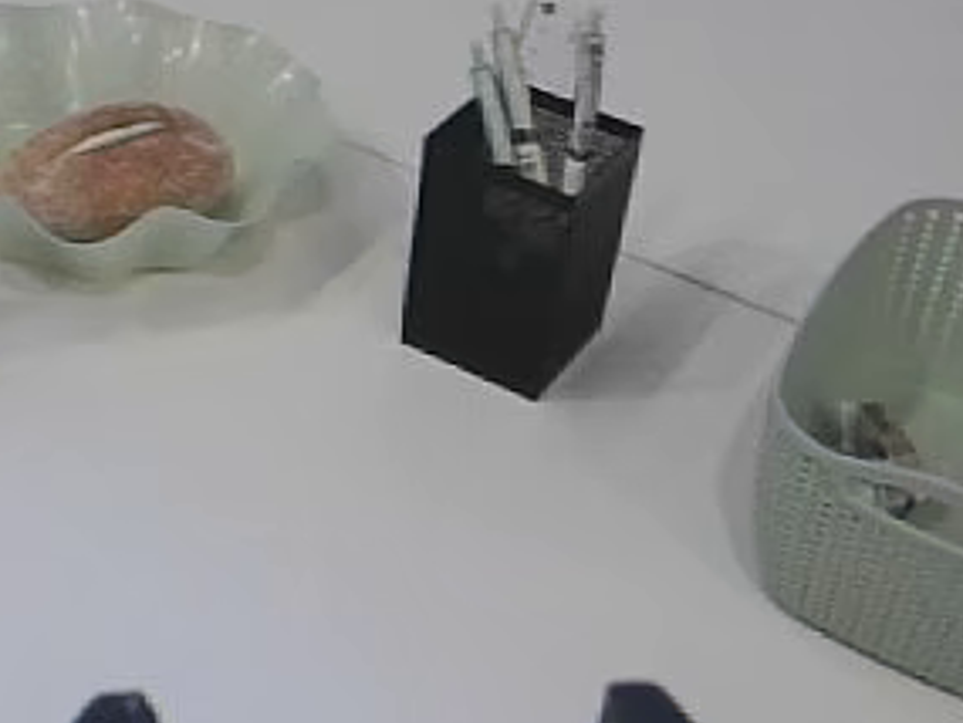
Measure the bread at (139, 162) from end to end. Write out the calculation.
Real size ≈ 10.2 cm
Edge pixels: (7, 195), (220, 142)
Size in pixels = sqrt((220 - 7)^2 + (195 - 142)^2) = 219 px
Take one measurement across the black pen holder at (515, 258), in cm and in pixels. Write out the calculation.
Real size ≈ 8.9 cm
Edge pixels: (417, 226), (613, 265)
Size in pixels = sqrt((613 - 417)^2 + (265 - 226)^2) = 200 px
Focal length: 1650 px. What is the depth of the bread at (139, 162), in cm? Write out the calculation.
Distance = focal length * real size / size in pixels = 1650 * 10.2 / 219 = 76.8 cm
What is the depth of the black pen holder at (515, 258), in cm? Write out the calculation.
Distance = focal length * real size / size in pixels = 1650 * 8.9 / 200 = 73.4 cm
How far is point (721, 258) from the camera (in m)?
0.83
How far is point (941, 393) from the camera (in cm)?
75.2
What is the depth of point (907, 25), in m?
1.06
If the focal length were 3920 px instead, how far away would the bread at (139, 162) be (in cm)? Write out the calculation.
Distance = focal length * real size / size in pixels = 3920 * 10.2 / 219 = 182.6 cm
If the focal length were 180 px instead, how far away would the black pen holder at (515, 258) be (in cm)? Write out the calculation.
Distance = focal length * real size / size in pixels = 180 * 8.9 / 200 = 8.0 cm
